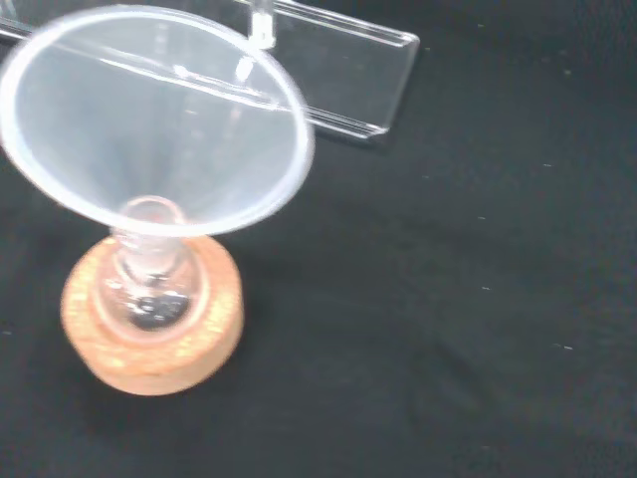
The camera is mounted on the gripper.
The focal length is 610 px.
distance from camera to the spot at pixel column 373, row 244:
34 centimetres
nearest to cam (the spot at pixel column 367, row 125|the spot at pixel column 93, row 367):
the spot at pixel column 93, row 367
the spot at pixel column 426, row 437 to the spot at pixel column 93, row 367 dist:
15 centimetres
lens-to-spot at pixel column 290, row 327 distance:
31 centimetres
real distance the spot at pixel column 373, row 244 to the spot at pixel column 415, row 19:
20 centimetres
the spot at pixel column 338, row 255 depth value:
33 centimetres
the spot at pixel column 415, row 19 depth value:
44 centimetres
